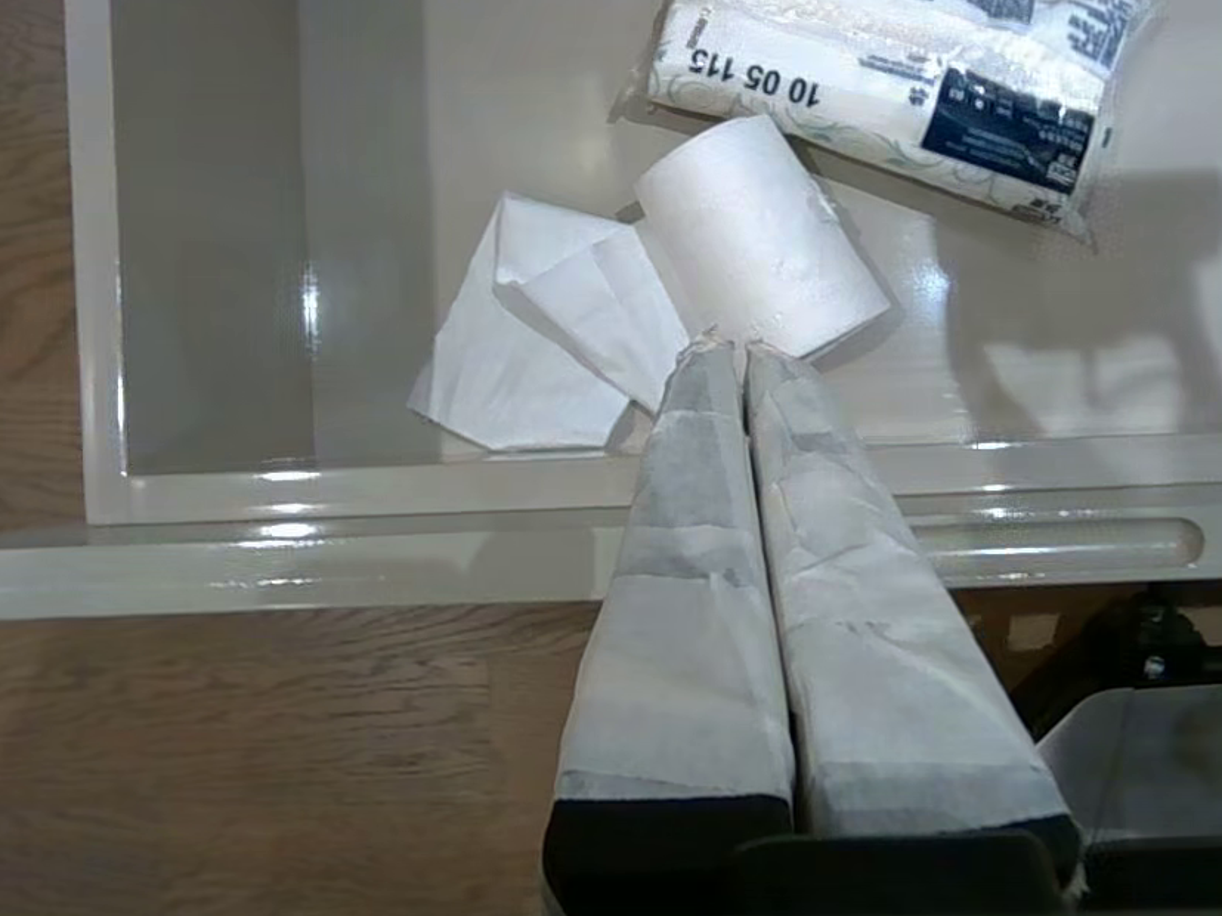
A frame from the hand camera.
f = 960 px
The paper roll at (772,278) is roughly 8 centimetres across.
